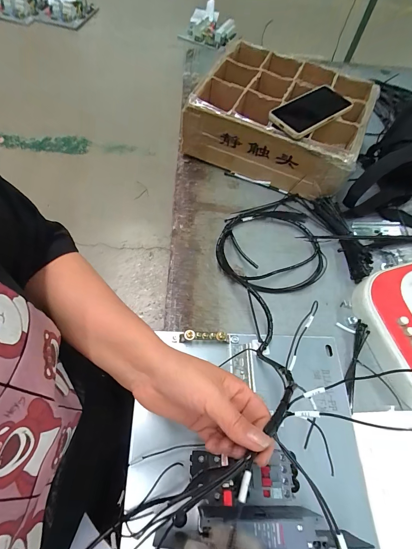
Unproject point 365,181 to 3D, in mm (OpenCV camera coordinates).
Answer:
(286, -158, 537)

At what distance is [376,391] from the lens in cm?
40.0

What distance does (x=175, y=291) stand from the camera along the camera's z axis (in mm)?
463

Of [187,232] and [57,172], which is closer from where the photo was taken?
[187,232]

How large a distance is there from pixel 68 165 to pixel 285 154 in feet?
4.27

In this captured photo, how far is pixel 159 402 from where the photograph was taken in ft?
0.75

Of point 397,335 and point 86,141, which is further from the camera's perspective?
point 86,141

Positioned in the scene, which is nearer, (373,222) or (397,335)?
(397,335)

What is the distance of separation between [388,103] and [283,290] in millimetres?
703

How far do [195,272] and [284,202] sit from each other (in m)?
0.25

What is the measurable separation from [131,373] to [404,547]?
39.9cm

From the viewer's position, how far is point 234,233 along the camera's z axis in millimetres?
536

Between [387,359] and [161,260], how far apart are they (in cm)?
97.7

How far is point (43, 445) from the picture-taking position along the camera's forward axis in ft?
0.61

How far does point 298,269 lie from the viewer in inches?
20.13

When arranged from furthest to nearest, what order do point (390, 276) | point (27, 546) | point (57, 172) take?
1. point (57, 172)
2. point (390, 276)
3. point (27, 546)

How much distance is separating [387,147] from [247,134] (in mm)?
298

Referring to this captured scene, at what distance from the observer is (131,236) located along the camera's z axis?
1.26 metres

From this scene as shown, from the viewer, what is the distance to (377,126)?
2.637 feet

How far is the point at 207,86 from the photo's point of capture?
634 millimetres

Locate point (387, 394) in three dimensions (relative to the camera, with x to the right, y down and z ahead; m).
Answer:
(0.276, 0.187, 0.401)

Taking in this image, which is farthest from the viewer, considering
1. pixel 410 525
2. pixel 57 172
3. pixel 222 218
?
pixel 57 172

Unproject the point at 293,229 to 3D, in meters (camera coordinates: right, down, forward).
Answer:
(0.170, -0.080, 0.564)
